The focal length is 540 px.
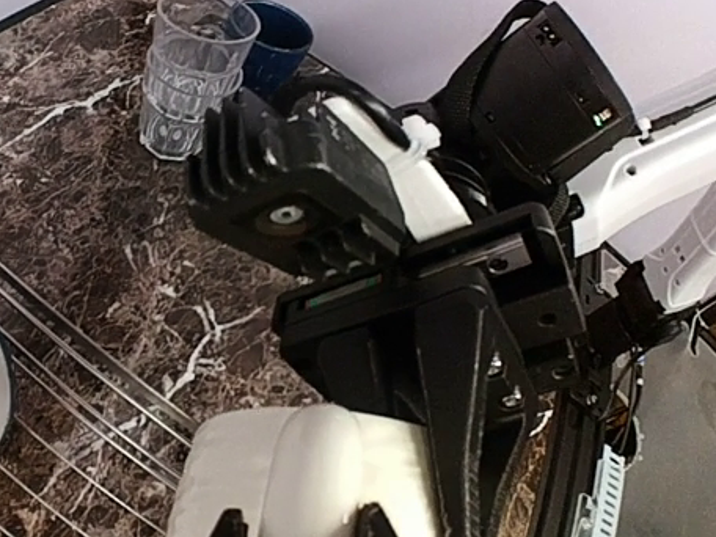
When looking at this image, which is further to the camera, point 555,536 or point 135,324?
point 555,536

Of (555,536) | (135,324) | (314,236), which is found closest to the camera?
(314,236)

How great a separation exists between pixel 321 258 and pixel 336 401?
46mm

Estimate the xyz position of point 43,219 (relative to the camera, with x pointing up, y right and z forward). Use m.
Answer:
(0.037, -0.244, 0.368)

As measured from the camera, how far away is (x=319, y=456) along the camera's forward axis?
0.299 feet

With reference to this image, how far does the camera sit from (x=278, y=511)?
0.09 meters

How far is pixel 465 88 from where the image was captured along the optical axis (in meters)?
0.21

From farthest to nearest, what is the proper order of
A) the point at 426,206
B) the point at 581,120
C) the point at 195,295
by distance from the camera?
the point at 195,295 → the point at 581,120 → the point at 426,206

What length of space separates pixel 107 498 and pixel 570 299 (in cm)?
29.4

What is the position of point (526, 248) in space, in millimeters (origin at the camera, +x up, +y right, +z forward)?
(6, 52, 160)

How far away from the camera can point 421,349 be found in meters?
0.15

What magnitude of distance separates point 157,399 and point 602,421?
1.554ft

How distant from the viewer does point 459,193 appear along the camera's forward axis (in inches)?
7.60

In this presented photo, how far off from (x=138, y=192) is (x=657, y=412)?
0.66m

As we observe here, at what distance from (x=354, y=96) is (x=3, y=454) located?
0.31m

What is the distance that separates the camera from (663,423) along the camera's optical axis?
61.6cm

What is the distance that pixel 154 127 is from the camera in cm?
43.0

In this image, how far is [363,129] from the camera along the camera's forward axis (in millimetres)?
130

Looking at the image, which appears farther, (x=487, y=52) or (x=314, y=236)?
(x=487, y=52)

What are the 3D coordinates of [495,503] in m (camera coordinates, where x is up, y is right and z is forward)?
(-0.069, 0.042, 0.147)

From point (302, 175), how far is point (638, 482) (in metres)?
0.61

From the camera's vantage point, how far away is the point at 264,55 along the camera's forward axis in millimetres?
483
